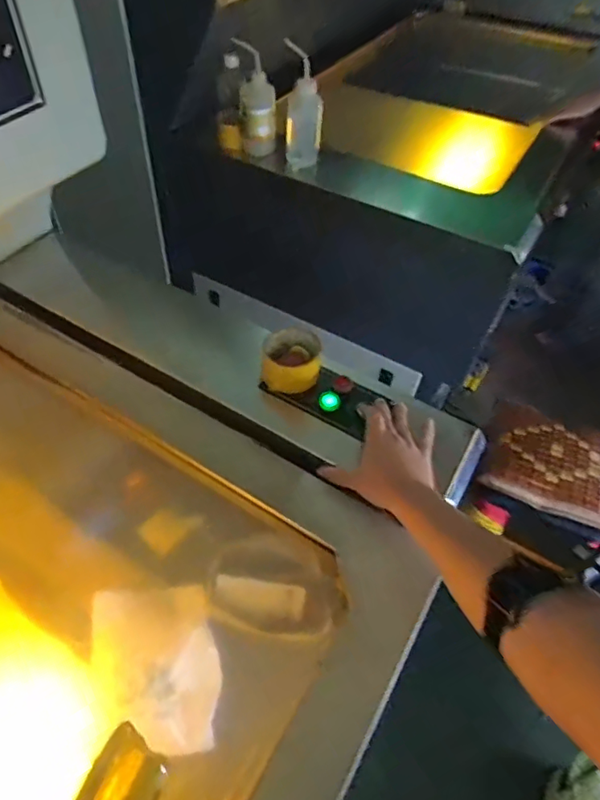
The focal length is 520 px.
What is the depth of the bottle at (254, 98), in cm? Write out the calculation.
Endpoints: (249, 43), (262, 158)
Physical size ~ 25.3 cm
Apparent size = sqrt((262 - 249)**2 + (158 - 43)**2) = 116 px
Depth = focal length * physical size / apparent size = 520 * 25.3 / 116 = 113.4 cm
